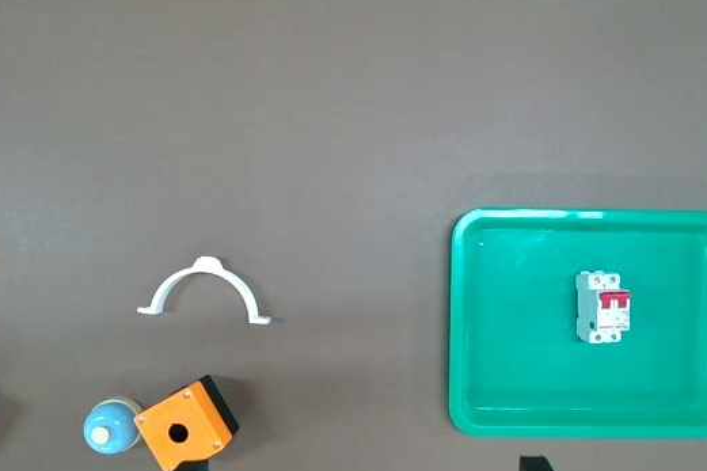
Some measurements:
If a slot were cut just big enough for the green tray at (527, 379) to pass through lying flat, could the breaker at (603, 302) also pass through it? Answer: Yes
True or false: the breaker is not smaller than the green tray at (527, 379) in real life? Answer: False
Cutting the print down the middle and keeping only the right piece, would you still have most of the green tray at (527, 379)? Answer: Yes
